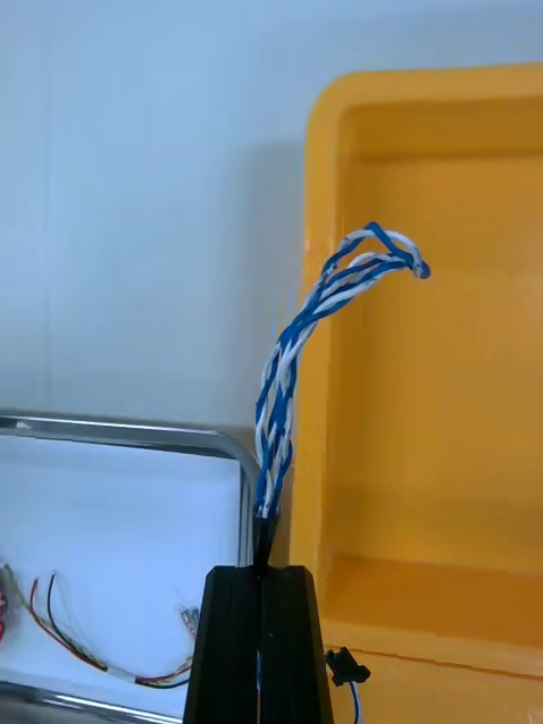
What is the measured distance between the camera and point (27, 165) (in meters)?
0.324

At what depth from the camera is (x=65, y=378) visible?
0.334 meters

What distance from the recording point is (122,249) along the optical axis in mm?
319

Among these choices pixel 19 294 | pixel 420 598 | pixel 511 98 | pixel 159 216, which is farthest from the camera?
pixel 19 294

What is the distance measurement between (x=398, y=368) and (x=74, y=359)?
23.3cm

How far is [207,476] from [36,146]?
0.890 feet

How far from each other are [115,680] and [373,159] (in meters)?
0.429

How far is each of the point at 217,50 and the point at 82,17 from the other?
10.3 centimetres

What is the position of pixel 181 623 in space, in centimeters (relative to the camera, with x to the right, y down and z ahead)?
(-6.8, 19.8, 33.5)

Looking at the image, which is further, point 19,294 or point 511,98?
point 19,294

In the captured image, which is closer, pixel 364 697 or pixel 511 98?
pixel 511 98

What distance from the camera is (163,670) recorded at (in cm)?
34.1

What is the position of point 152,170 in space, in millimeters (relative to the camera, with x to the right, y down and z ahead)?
(-83, -134, 311)

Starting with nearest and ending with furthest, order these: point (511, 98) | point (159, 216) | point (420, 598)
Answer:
point (511, 98) → point (420, 598) → point (159, 216)

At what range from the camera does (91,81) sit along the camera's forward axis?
312 mm

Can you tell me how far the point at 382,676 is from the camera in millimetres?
248

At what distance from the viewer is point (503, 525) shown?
0.294 m

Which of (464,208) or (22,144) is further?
(22,144)

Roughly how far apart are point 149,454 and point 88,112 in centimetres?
25.0

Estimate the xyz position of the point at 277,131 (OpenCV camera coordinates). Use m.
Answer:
(0.004, -0.153, 0.295)

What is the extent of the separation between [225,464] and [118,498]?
89 mm

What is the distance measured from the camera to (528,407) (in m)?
0.285

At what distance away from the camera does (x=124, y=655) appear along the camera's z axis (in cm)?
34.5
